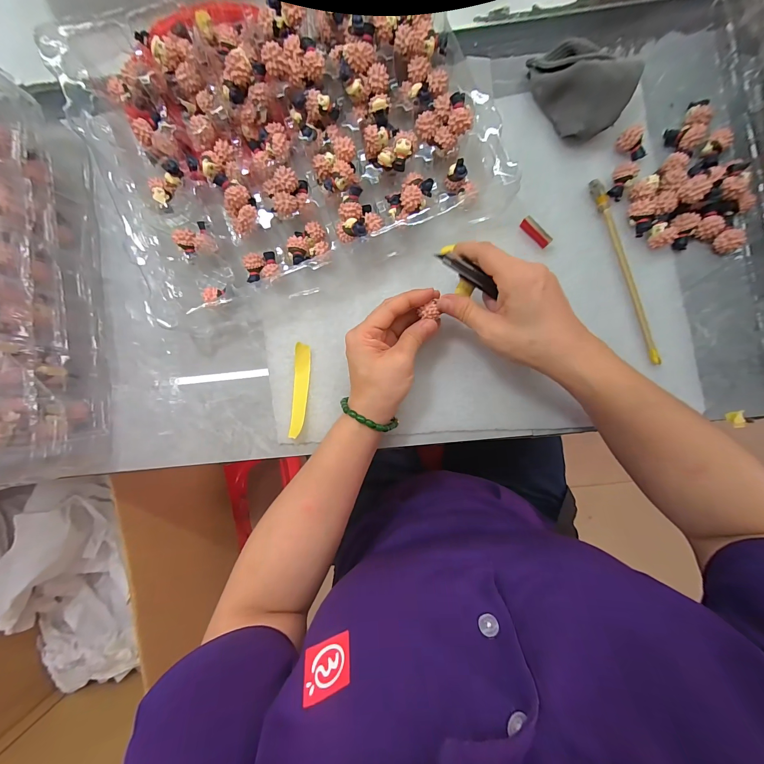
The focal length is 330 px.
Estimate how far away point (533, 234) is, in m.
0.316
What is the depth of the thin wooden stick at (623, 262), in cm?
31.2
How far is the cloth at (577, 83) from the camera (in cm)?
30.7
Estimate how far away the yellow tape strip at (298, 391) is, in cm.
32.5
